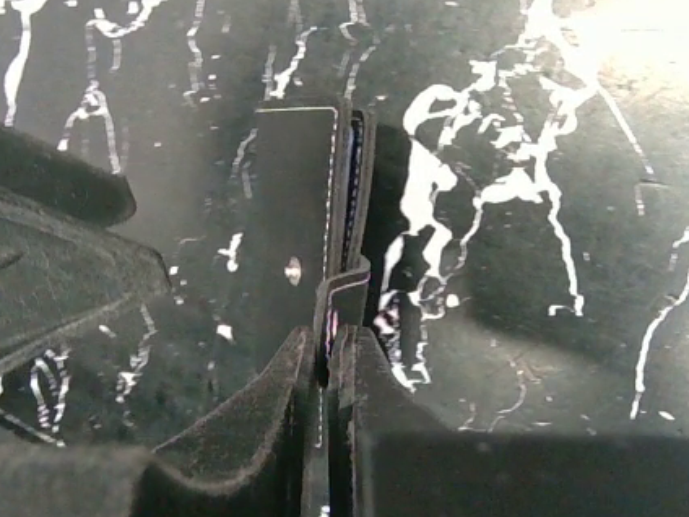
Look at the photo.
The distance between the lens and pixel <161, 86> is 0.26 m.
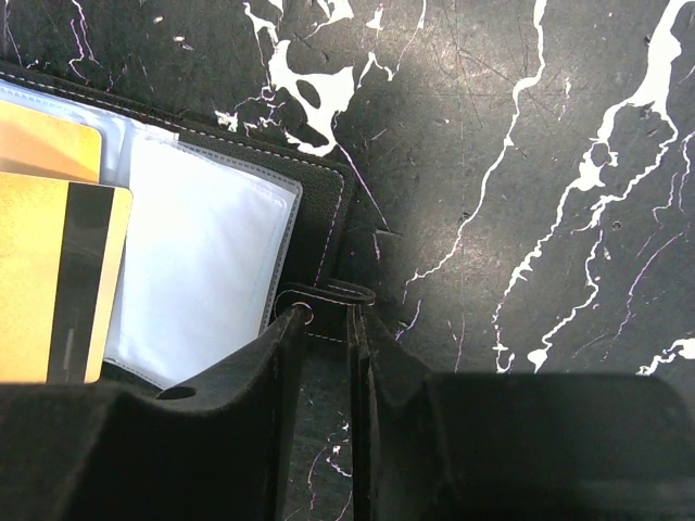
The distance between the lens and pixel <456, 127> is 0.13 m.
